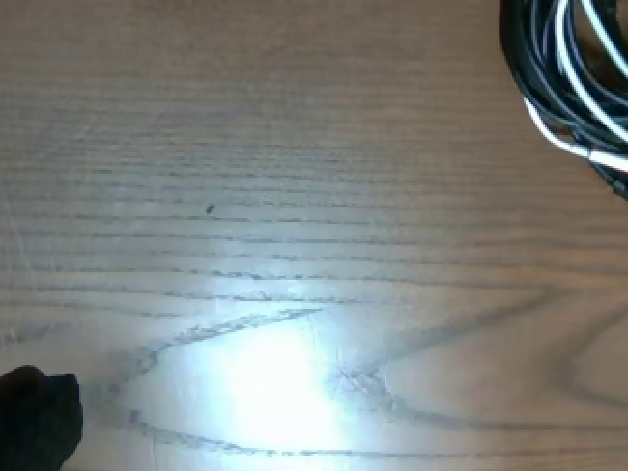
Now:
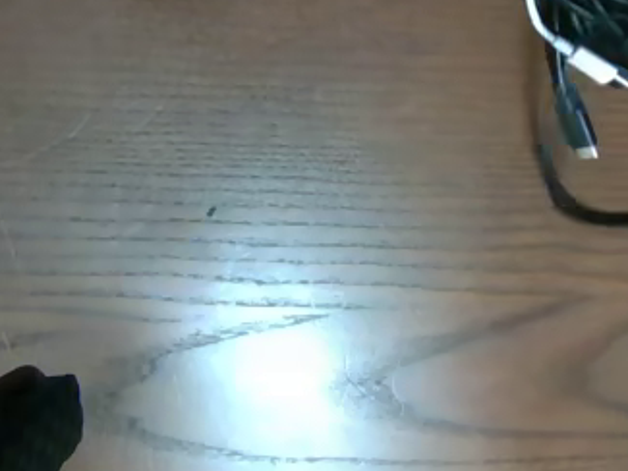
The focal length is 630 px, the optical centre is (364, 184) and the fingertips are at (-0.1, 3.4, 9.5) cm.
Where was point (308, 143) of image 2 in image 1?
[301, 144]
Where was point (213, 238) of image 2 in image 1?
[212, 234]
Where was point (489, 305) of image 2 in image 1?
[476, 299]
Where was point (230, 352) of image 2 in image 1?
[228, 346]
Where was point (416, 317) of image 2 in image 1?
[406, 311]
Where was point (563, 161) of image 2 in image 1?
[547, 161]
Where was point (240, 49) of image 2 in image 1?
[237, 55]
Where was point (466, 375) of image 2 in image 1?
[456, 368]
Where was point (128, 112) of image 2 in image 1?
[132, 115]
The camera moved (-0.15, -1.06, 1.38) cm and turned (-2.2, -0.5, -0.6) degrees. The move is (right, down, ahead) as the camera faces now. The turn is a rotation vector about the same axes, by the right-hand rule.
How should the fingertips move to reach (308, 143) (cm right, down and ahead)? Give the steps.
Match in image 1: (301, 144)
Lens distortion: small
Without the rotation = (301, 144) rotated by (2.2, 0.5, 0.6) degrees = (307, 119)
Parallax in y = 119 - 143 = -24 px
Pixels from centre = 119 - 184 = -65 px
Depth = (focal length · move down - pixels from centre · move ahead) / parallax = (630 · (-1.06) - (-65) · 1.38) / (-24) = (-667.8 - (-89.7)) / (-24) = -578.1 / (-24) = 24.1 cm
Right of the camera = (x - centre x) · depth / focal length = (308 - 364) · 24.1 / 630 = -2.1 cm
Down from the camera = (y - centre y) · depth / focal length = (143 - 184) · 24.1 / 630 = -1.6 cm
From the fingertips = (right, down, depth) - fingertips = (-2.1, -1.6, 24.1) - (-0.1, 3.4, 9.5) = (-2.0, -5.0, 14.6) cm
Would the fingertips close on that exact spot? no
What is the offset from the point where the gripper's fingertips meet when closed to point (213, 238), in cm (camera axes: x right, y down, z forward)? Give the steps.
Match in image 1: (212, 234)
Lens distortion: small
Without the rotation = (212, 234) rotated by (2.2, 0.5, 0.6) degrees = (218, 208)
Parallax in y = 208 - 238 = -30 px
Pixels from centre = 208 - 184 = 24 px
Depth = (focal length · move down - pixels from centre · move ahead) / parallax = (630 · (-1.06) - 24 · 1.38) / (-30) = (-667.8 - 33.12) / (-30) = -700.92 / (-30) = 23.4 cm
Right of the camera = (x - centre x) · depth / focal length = (213 - 364) · 23.4 / 630 = -5.6 cm
Down from the camera = (y - centre y) · depth / focal length = (238 - 184) · 23.4 / 630 = 2.0 cm
From the fingertips = (right, down, depth) - fingertips = (-5.6, 2.0, 23.4) - (-0.1, 3.4, 9.5) = (-5.5, -1.4, 13.9) cm
Would the fingertips close on that exact spot? no
